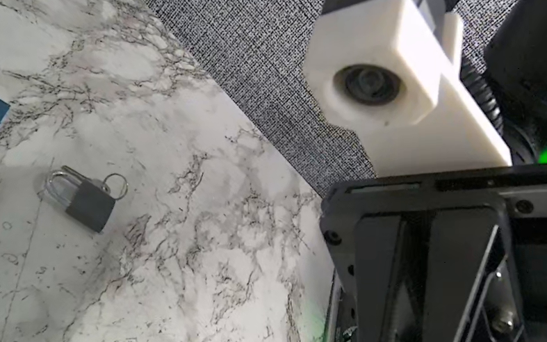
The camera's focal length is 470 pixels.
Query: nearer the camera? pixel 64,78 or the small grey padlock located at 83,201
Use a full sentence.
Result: Of pixel 64,78 and the small grey padlock located at 83,201, the camera is closer to the small grey padlock located at 83,201.
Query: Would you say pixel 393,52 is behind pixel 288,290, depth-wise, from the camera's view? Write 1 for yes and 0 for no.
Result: 0
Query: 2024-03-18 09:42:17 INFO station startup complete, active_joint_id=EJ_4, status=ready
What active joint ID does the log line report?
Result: EJ_4
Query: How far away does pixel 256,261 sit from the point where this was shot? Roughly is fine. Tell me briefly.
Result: The camera sees pixel 256,261 at a depth of 48 cm.
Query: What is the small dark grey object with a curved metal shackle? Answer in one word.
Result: Padlock
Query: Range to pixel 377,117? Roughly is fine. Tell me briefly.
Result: From the lens, pixel 377,117 is about 14 cm away.
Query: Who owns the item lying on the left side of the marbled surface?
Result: The photo can't show who owns it.
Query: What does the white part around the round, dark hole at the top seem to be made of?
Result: White plastic
